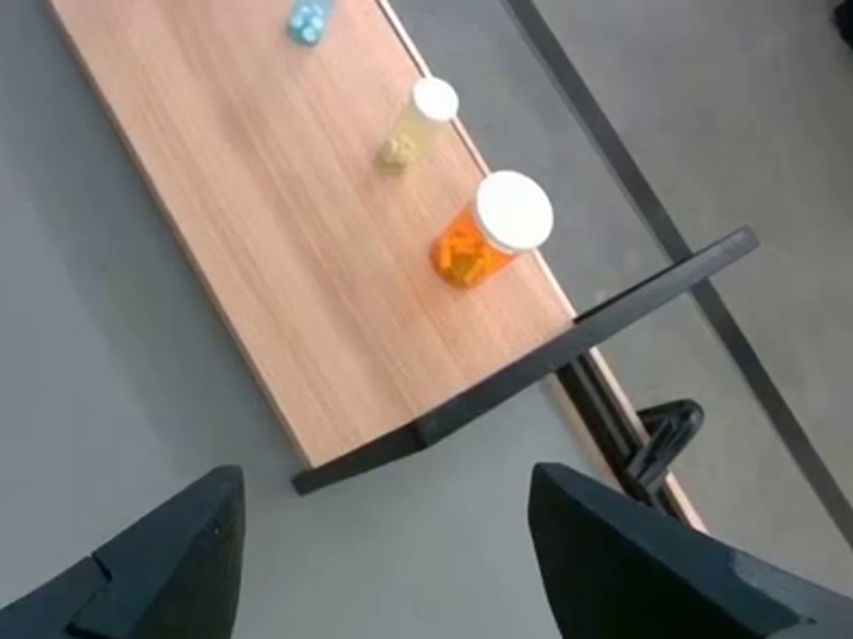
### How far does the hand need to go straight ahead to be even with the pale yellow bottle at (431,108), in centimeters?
31 cm

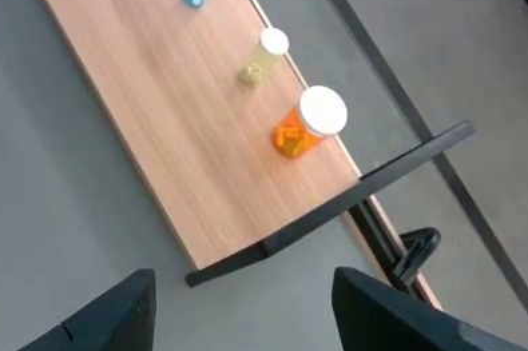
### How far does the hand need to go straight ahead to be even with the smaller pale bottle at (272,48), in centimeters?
31 cm

